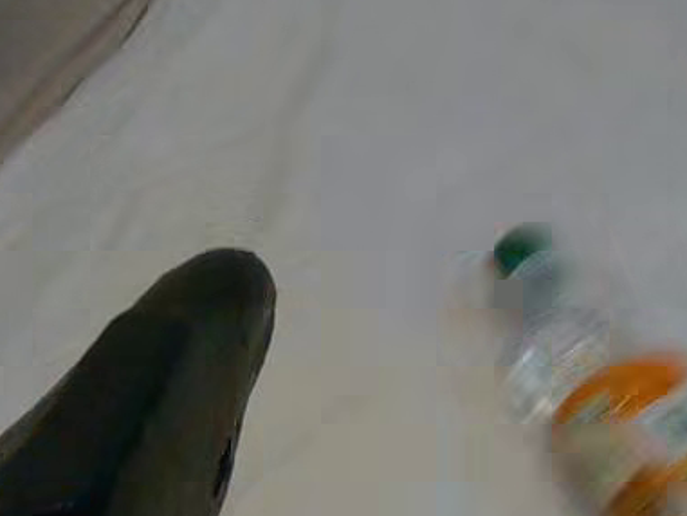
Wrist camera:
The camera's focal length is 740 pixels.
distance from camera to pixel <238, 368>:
93 millimetres
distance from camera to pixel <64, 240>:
369 millimetres
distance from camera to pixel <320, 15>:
536 millimetres
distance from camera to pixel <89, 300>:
339 millimetres
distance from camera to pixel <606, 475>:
211 millimetres
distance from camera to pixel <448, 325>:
307 millimetres
